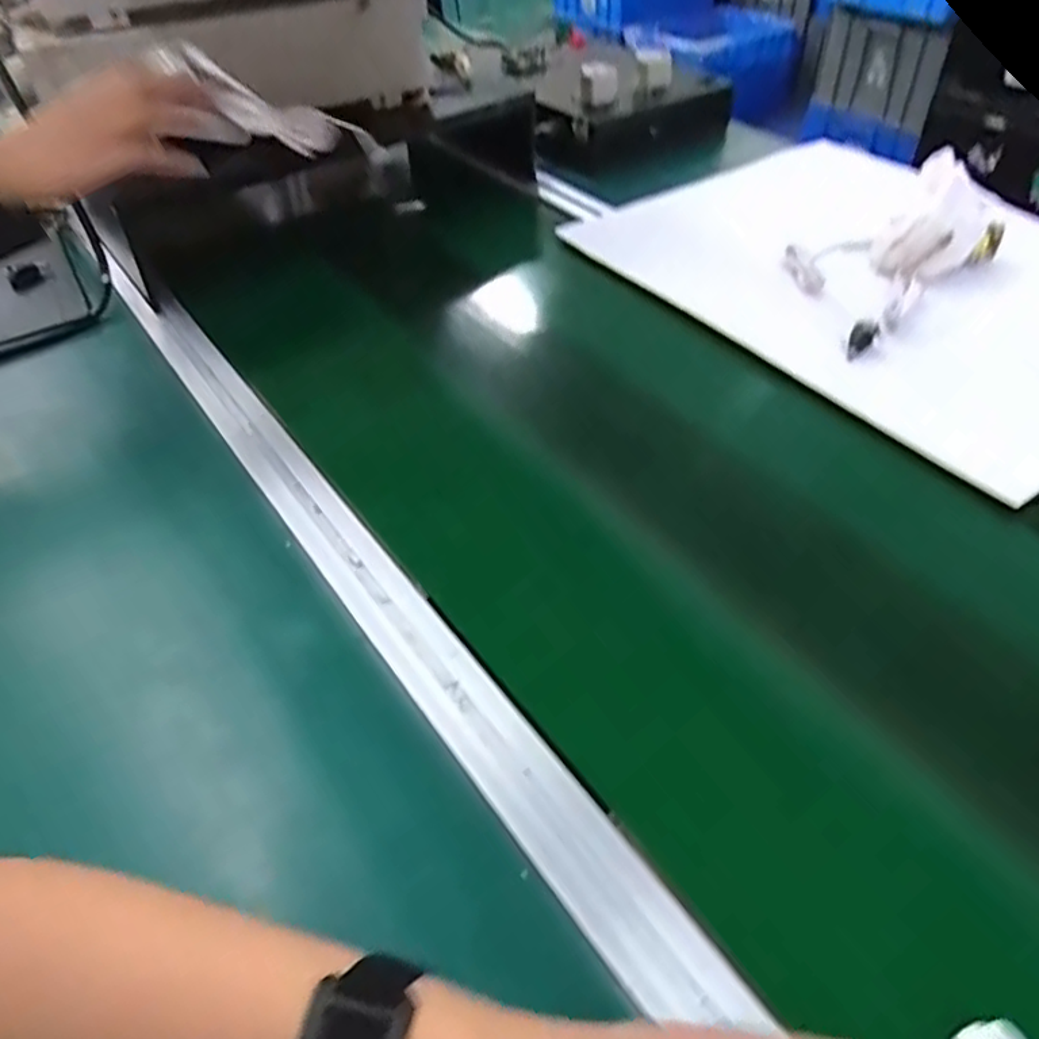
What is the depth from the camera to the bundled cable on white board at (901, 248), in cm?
73.0
